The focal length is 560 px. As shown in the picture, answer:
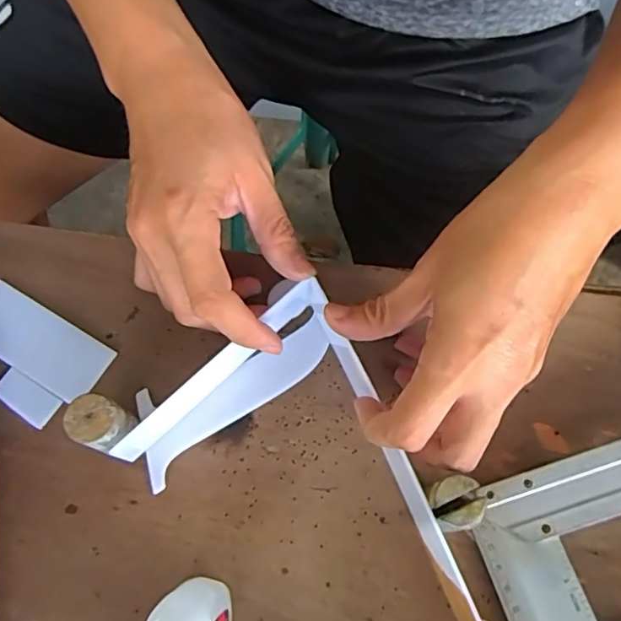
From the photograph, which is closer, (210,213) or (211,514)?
(210,213)

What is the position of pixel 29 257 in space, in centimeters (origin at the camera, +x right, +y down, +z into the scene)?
(-17.9, -3.3, 36.5)

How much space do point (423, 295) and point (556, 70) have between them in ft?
0.900

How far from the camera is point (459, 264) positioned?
0.251 m

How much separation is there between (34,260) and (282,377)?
0.583ft

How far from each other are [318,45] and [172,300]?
0.232 m

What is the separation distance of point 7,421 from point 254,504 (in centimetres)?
15.1

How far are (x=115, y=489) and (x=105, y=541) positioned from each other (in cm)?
2.7

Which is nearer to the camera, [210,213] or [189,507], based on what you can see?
[210,213]

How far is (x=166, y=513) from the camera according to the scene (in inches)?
12.09

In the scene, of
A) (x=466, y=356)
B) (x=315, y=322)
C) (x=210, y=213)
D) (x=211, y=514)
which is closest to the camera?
(x=466, y=356)

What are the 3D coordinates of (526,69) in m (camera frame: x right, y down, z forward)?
(0.163, -0.181, 0.425)

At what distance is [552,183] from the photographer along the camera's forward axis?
241 mm

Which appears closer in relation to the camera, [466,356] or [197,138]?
[466,356]

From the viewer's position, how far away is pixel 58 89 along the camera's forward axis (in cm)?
48.4

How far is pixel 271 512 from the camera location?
0.308 meters

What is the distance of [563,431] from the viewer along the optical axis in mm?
322

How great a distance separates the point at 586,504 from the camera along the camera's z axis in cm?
28.5

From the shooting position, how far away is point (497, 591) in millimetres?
283

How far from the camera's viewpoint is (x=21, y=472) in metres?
0.315

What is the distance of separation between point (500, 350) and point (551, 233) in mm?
55

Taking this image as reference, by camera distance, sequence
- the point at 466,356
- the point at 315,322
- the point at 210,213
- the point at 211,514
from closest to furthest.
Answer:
the point at 466,356
the point at 210,213
the point at 211,514
the point at 315,322

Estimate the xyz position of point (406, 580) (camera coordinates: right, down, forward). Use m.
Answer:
(0.051, 0.142, 0.293)
